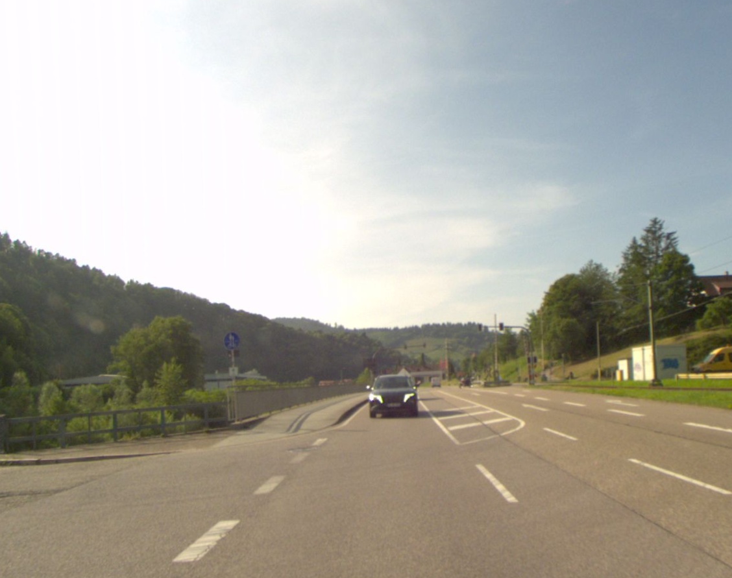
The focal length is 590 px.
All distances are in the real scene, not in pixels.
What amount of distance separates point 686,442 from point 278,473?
7.33 metres

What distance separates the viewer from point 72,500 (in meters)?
8.93

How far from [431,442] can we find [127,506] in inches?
230

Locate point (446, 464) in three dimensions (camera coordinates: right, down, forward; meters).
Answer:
(1.26, 2.70, 8.65)

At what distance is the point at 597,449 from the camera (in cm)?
969

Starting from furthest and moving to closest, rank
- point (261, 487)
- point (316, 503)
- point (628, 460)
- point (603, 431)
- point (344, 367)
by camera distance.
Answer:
1. point (344, 367)
2. point (603, 431)
3. point (261, 487)
4. point (628, 460)
5. point (316, 503)

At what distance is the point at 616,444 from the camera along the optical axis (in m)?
10.0

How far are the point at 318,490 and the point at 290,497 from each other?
0.46 m

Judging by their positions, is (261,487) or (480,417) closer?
(261,487)

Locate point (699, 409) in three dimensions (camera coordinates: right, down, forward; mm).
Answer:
(9231, 3370, 15604)

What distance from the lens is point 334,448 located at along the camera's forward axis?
13642 mm

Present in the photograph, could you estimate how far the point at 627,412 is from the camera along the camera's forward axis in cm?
1634

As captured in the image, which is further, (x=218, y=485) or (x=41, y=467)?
(x=41, y=467)

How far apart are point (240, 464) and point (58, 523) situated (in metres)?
4.87

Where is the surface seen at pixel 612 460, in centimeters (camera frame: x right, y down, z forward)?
(376, 261, 850)

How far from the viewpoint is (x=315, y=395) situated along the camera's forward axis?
3611cm

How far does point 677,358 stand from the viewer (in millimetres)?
46845

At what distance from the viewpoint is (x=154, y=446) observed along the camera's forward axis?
15531 millimetres

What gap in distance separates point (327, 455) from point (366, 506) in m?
5.48

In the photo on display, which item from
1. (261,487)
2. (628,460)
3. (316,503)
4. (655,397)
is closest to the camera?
(316,503)

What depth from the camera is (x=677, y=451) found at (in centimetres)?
903

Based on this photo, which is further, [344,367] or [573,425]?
[344,367]

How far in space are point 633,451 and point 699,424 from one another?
4.67 meters
